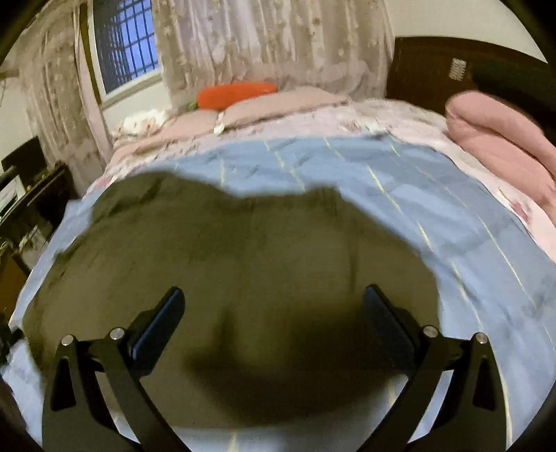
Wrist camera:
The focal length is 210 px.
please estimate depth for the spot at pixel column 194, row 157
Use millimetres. 627 millimetres
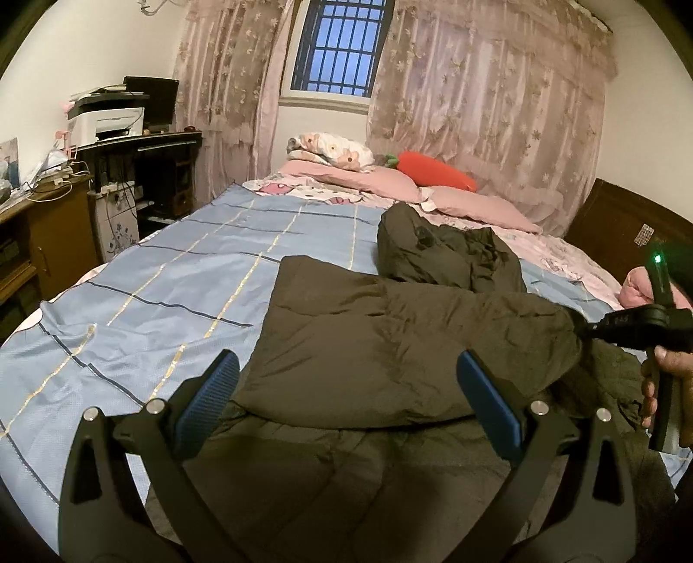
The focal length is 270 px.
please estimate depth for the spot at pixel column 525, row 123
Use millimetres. 1175 millimetres
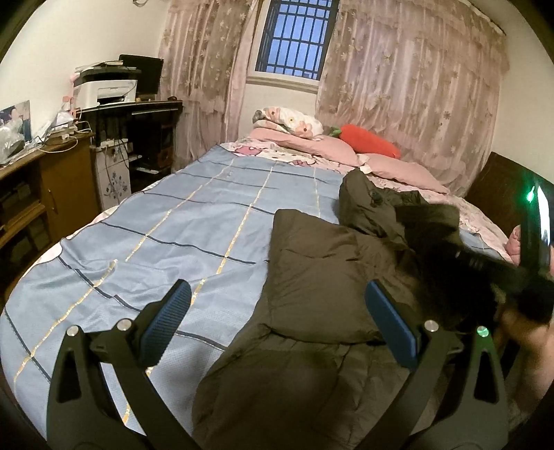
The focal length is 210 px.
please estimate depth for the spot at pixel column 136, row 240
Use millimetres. 316 millimetres
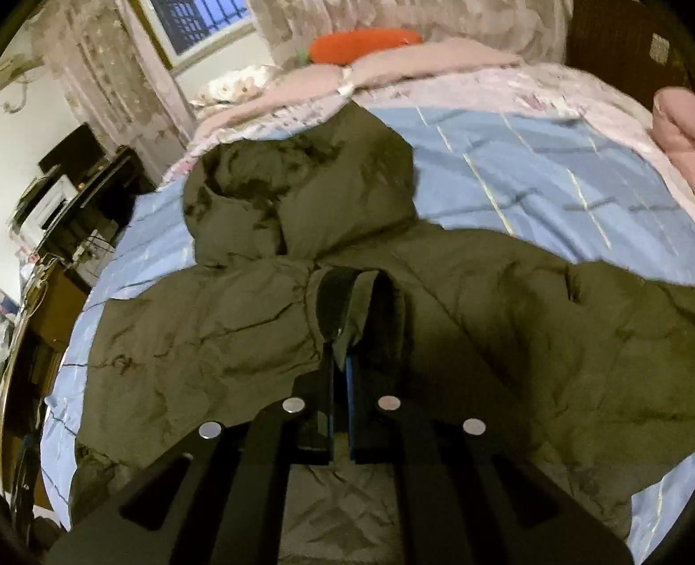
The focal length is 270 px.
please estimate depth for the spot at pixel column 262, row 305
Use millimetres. 265 millimetres
